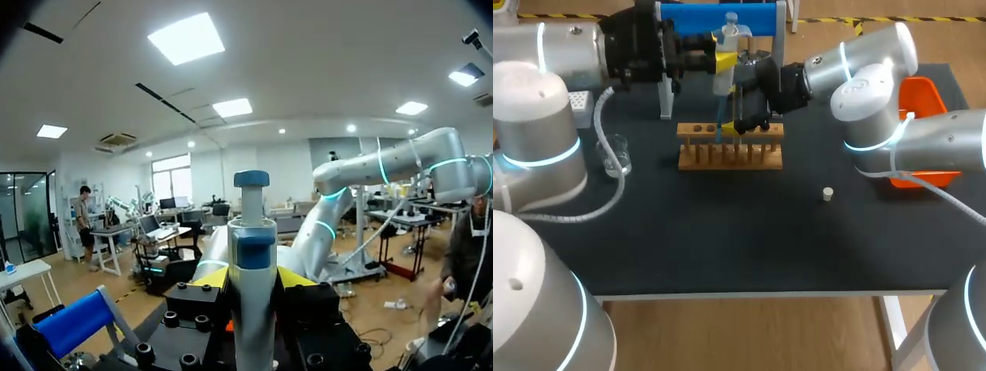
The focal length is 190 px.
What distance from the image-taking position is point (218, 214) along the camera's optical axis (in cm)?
269.1

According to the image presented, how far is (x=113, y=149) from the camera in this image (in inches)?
151.88

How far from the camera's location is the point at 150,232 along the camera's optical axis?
2.026m

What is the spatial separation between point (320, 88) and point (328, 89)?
14.2cm

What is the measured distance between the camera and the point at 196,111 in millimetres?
3097

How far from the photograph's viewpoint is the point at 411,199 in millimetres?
3071

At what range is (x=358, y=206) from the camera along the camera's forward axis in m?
2.104

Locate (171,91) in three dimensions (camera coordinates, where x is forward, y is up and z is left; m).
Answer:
(2.220, 1.317, 1.039)

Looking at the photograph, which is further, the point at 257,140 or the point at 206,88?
the point at 257,140

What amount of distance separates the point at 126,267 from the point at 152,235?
5.223 feet

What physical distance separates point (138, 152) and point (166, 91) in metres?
3.105

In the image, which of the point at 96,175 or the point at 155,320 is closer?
the point at 155,320

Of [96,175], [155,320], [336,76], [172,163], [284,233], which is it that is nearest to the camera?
[155,320]

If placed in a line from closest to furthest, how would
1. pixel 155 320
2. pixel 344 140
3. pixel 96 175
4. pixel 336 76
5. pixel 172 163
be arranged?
pixel 155 320 < pixel 336 76 < pixel 96 175 < pixel 344 140 < pixel 172 163

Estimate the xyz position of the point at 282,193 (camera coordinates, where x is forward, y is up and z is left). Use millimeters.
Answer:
(5261, -235, -1028)

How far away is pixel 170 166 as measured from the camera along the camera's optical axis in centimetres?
569.5

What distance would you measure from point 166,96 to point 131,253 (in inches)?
132.00

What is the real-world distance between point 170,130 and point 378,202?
5437 mm

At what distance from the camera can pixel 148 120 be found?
2.971 meters

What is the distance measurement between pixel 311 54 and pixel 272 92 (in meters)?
1.055

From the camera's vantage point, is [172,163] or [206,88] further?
[172,163]

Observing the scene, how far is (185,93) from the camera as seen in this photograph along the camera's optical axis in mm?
2398

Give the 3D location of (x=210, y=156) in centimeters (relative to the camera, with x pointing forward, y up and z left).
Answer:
(551.0, 89.1, 108.1)
